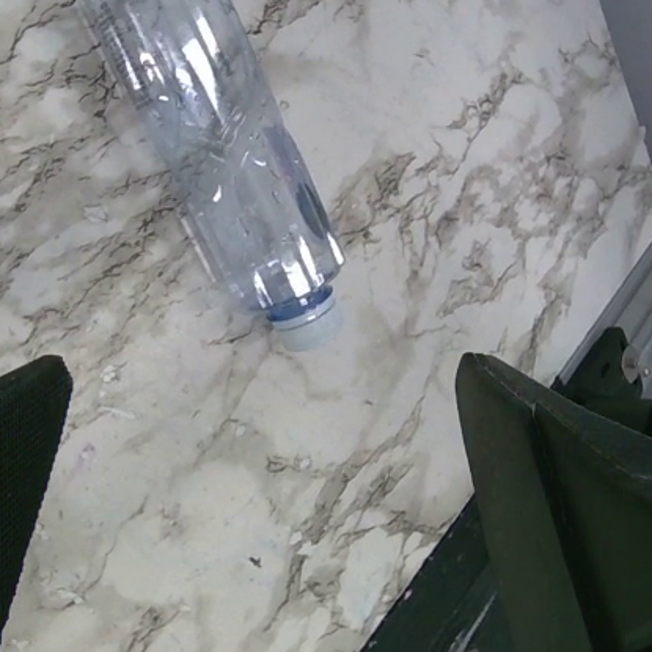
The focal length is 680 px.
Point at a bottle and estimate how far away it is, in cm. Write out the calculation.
Position in the image: (161, 11)
Edge pixels: (172, 172), (282, 122)
Span in pixels = √((282 - 172)² + (172 - 122)²) = 121 px
True span ≈ 5.1 cm
Depth = focal length × true span / span in pixels = 680 × 5.1 / 121 = 28.7 cm
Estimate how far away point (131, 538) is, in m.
0.29
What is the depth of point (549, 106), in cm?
52.1
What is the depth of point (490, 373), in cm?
13.0
